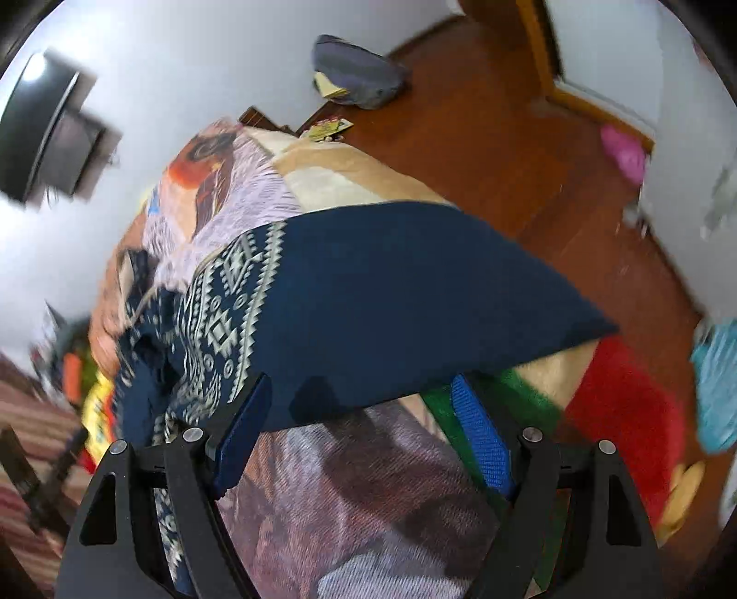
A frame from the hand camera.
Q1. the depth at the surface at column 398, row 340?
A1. 125 mm

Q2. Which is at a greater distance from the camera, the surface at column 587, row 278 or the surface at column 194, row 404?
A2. the surface at column 587, row 278

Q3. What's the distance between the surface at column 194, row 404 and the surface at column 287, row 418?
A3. 105 mm

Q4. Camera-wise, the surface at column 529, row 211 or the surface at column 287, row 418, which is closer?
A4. the surface at column 287, row 418

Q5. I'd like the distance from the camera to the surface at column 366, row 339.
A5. 131 mm

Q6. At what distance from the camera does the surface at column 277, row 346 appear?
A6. 147 mm

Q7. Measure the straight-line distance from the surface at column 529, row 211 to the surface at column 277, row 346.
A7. 679 mm

